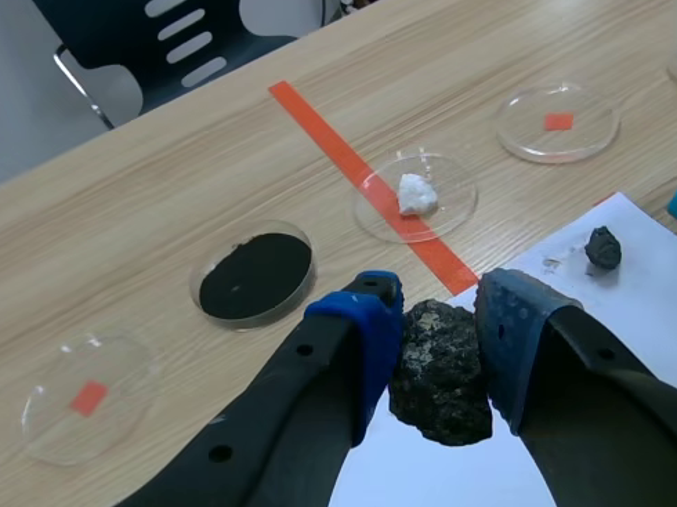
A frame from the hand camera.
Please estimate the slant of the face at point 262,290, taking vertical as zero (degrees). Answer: 86
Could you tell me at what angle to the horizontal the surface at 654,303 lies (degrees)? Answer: 1
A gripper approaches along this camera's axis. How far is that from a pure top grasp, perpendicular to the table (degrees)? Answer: 44
